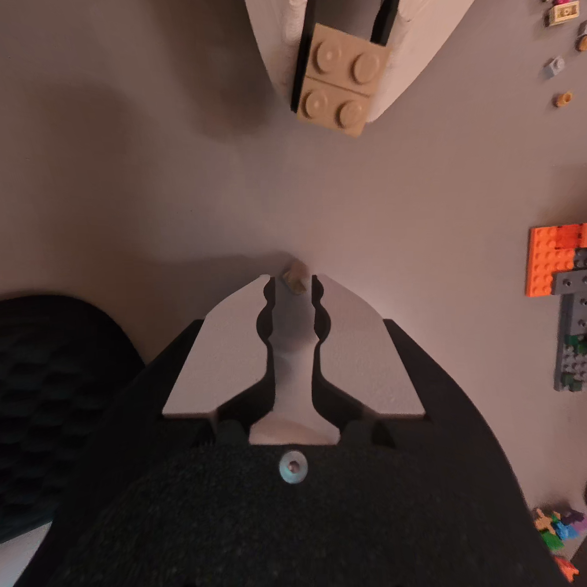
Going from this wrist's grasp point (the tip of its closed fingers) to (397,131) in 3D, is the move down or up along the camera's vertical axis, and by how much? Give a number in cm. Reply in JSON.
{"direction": "up", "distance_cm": 9.0}

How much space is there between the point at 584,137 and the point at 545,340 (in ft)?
0.465

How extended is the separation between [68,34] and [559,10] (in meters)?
0.272

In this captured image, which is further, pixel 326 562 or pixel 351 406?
pixel 351 406

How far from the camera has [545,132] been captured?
161mm

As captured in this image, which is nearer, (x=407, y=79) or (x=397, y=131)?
(x=407, y=79)

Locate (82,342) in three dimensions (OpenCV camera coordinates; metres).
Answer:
(-0.112, 0.026, 0.131)

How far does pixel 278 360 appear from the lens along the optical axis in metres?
0.164

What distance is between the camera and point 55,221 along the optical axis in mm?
134

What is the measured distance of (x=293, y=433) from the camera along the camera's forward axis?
0.571 feet

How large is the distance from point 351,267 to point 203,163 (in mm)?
107

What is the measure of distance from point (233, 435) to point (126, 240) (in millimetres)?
132

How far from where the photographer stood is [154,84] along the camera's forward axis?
130mm

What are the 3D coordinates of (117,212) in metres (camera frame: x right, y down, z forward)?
(-0.098, -0.045, 0.137)

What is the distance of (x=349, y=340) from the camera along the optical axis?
0.279ft

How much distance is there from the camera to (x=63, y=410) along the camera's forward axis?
131mm

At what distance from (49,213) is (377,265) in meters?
0.190

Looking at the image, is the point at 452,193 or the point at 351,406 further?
the point at 452,193

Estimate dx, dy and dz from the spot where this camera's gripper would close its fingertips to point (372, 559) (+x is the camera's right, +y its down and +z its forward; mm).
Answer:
(12, 50, -105)

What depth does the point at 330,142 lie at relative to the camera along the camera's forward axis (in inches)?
5.74

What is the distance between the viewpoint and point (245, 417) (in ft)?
0.230

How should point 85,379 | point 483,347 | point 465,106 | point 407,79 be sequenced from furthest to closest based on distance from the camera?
point 483,347 → point 465,106 → point 85,379 → point 407,79

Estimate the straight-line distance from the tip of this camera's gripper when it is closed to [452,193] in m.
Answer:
0.119

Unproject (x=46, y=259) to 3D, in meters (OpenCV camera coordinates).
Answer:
(-0.136, -0.019, 0.136)

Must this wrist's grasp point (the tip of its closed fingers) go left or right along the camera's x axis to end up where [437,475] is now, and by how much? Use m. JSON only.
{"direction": "right", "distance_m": 0.028}

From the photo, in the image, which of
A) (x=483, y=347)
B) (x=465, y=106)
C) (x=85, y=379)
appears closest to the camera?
(x=85, y=379)

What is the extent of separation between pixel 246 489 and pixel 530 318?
9.10 inches
